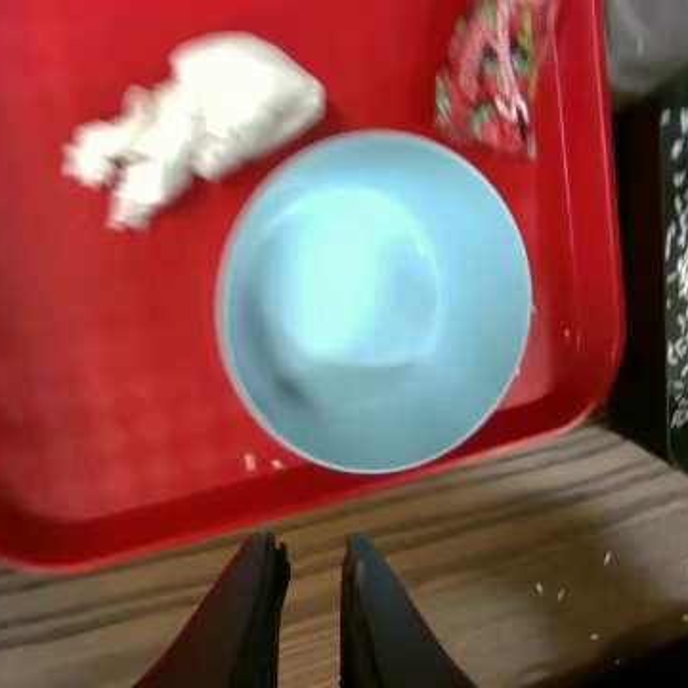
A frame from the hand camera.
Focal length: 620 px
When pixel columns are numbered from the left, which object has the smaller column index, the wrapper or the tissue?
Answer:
The tissue
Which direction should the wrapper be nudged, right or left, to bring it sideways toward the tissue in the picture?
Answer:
Left
